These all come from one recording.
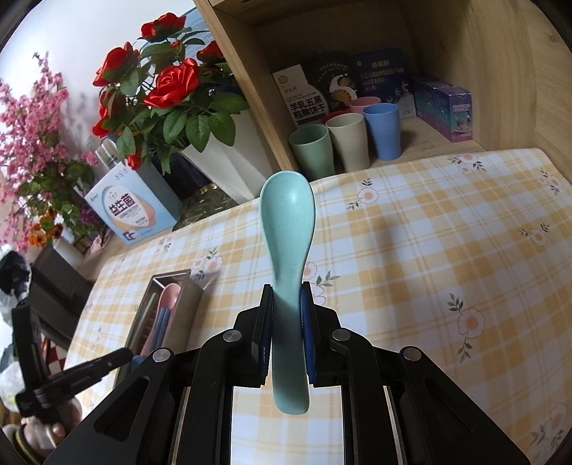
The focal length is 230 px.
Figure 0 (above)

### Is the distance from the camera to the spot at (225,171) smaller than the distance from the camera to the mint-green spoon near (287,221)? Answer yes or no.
no

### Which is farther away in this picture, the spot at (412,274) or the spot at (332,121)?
the spot at (332,121)

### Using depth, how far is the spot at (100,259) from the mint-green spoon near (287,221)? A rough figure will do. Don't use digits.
nine hundred ninety-one millimetres

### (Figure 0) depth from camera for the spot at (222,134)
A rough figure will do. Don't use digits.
two hundred fifty-two millimetres

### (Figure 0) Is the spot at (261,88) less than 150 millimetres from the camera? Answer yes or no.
no

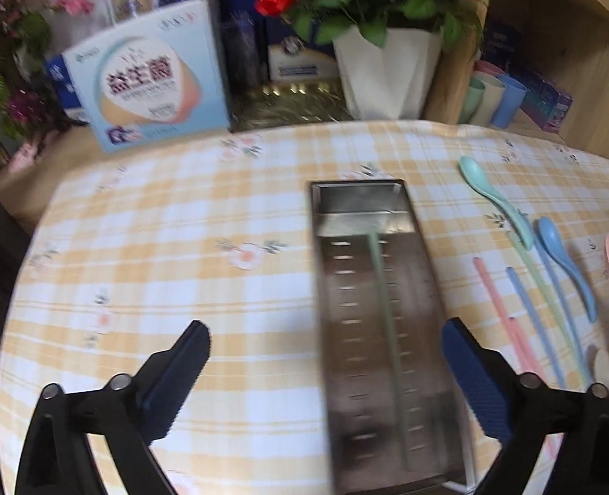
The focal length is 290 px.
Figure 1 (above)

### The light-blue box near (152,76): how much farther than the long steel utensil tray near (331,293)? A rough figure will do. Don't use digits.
one hundred nine millimetres

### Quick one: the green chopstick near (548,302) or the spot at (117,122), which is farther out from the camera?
the spot at (117,122)

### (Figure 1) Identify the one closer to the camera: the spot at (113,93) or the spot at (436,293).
the spot at (436,293)

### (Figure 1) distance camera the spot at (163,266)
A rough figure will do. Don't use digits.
two hundred seventy-one millimetres

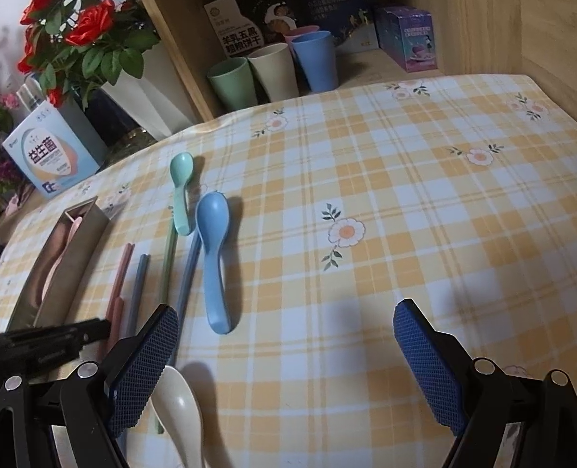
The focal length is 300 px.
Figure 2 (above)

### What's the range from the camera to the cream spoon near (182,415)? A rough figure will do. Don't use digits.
one hundred sixty-nine millimetres

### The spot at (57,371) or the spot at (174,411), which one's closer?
the spot at (174,411)

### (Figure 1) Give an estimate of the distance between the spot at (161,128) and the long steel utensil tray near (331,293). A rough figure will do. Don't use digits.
four hundred nineteen millimetres

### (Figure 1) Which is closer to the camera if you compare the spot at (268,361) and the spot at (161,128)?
the spot at (268,361)

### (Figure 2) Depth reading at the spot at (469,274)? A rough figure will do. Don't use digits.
one hundred eighty-four millimetres

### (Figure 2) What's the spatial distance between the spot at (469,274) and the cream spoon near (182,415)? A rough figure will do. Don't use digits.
two hundred twenty-four millimetres

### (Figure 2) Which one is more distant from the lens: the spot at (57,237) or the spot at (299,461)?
the spot at (57,237)

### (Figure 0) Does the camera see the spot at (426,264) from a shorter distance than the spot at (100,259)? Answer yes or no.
yes

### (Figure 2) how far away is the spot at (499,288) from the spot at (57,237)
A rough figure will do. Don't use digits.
five hundred thirty-two millimetres

